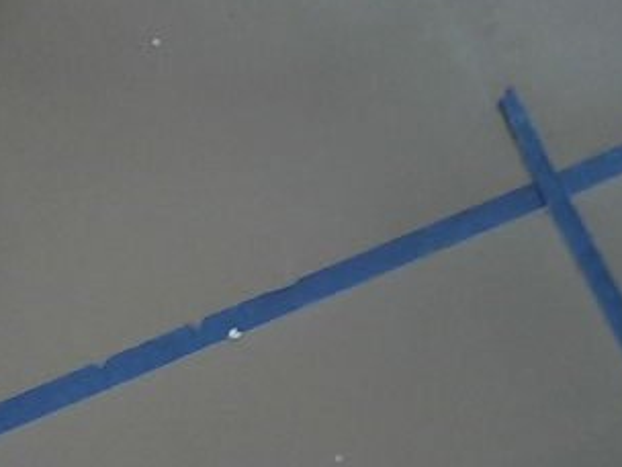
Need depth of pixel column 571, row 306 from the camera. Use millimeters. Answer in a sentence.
Pixel column 571, row 306 sits 325 millimeters from the camera.
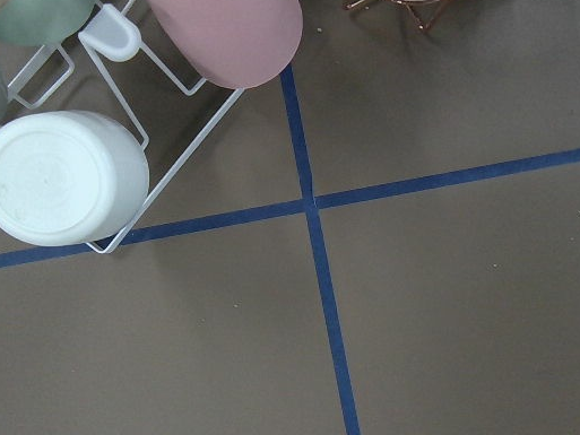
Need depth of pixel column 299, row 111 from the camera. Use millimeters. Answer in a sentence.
Pixel column 299, row 111 sits 393 millimeters from the camera.
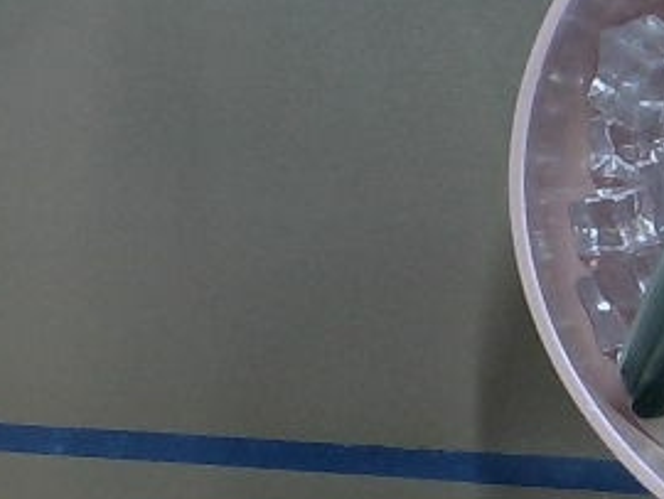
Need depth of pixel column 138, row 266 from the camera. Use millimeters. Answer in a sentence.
Pixel column 138, row 266 sits 391 millimeters from the camera.
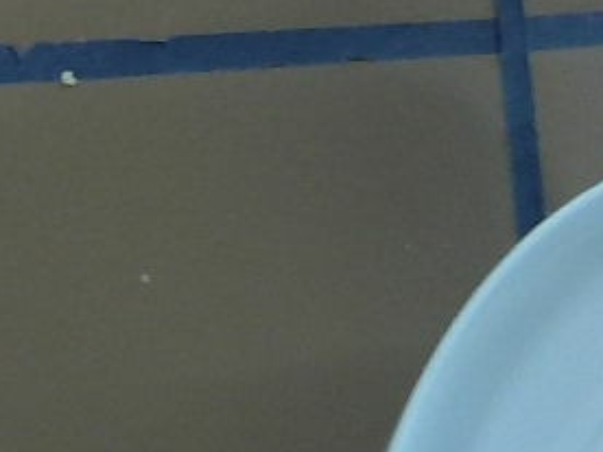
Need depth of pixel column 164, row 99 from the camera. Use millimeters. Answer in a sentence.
Pixel column 164, row 99 sits 253 millimeters from the camera.
